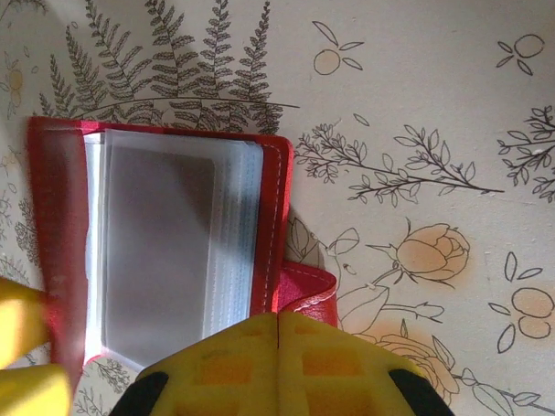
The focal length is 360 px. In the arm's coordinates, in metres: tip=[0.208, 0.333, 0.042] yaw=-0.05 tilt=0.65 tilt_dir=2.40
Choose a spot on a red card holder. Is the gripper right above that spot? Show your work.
Red card holder: pixel (161, 251)
Spot straight below the gripper: (313, 305)
Error right in the picture ≈ -0.055 m
Error up in the picture ≈ 0.015 m
Picture right, in the arm's axes = (cos(yaw), sin(yaw)) = (cos(-0.05), sin(-0.05)) = (0.999, -0.050)
Picture up, in the arm's axes = (-sin(yaw), cos(yaw)) = (0.050, 0.999)
Move = error right × picture right + error up × picture up = -0.055 × (0.999, -0.050) + 0.015 × (0.050, 0.999) = (-0.054, 0.018) m
Target = tip + move = (0.208, 0.333) + (-0.054, 0.018) = (0.154, 0.351) m
Distance to move = √((-0.054)² + 0.018²) = 0.057 m
Lined up (within 0.02 m)? 0.057 ≥ 0.02, so no
